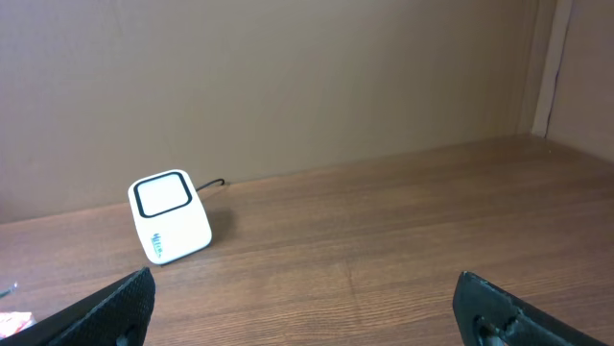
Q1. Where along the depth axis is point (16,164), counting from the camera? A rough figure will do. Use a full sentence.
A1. The camera sees point (16,164) at a depth of 582 mm.

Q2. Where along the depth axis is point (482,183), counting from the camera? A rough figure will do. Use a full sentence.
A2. The camera sees point (482,183) at a depth of 513 mm.

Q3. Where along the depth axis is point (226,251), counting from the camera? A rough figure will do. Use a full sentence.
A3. The camera sees point (226,251) at a depth of 438 mm.

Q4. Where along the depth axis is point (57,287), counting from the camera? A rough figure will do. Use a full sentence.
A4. The camera sees point (57,287) at a depth of 414 mm.

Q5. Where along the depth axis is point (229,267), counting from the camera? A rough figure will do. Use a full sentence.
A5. The camera sees point (229,267) at a depth of 404 mm.

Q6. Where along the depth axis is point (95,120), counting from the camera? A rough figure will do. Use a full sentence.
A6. The camera sees point (95,120) at a depth of 566 mm.

